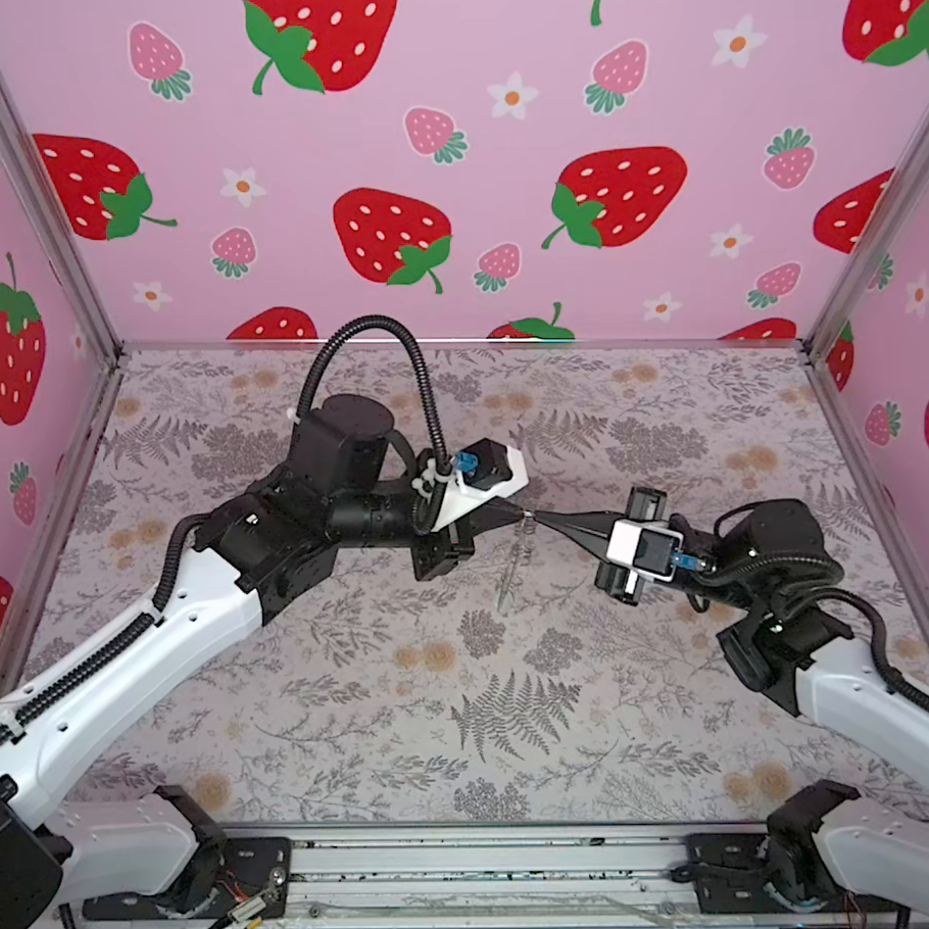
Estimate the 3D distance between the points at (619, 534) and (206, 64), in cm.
76.1
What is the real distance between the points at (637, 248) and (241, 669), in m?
0.819
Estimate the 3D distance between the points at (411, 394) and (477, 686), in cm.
47.0
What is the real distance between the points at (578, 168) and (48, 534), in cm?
91.5
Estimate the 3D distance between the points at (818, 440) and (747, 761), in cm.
50.9
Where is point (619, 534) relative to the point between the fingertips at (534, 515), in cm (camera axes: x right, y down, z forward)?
5.1, 0.2, -10.2
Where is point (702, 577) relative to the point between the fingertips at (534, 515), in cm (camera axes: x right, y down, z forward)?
11.0, 3.1, -11.6
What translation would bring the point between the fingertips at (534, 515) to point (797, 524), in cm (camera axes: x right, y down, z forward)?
19.4, -0.5, -9.0
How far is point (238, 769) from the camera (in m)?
0.830
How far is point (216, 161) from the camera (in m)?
1.028
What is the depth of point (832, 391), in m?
1.243
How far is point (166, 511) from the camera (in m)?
1.040
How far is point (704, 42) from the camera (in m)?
0.909
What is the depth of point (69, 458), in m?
1.155
